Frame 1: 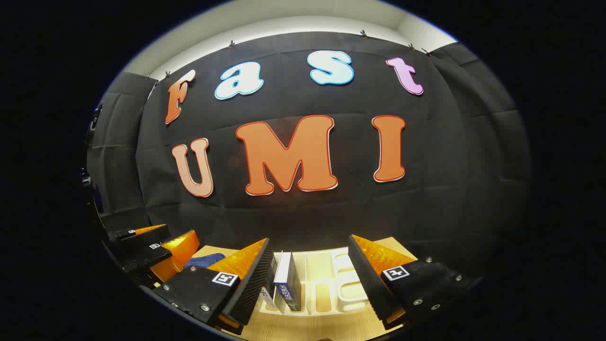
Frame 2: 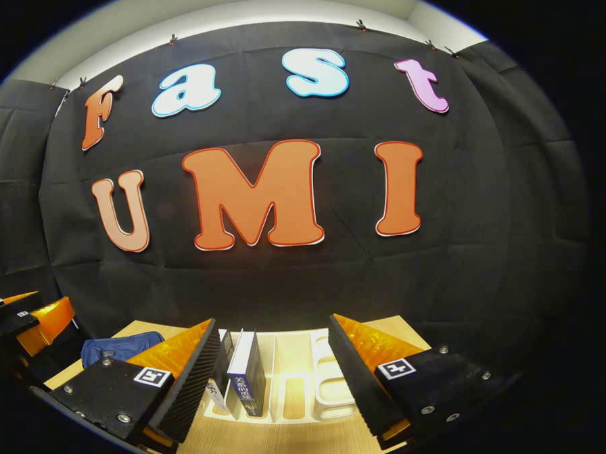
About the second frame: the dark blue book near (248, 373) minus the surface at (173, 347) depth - 7.4 inches
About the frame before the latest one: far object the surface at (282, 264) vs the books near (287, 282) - the surface at (282, 264)
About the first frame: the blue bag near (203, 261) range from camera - 16.9 inches
